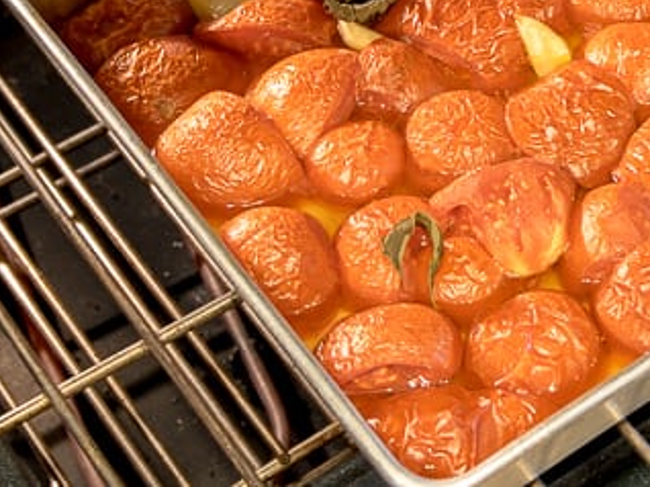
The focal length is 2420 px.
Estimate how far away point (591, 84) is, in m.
0.811
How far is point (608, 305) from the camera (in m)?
0.757
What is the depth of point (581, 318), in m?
0.758
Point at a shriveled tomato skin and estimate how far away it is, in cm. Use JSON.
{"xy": [391, 348], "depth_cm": 74.4}
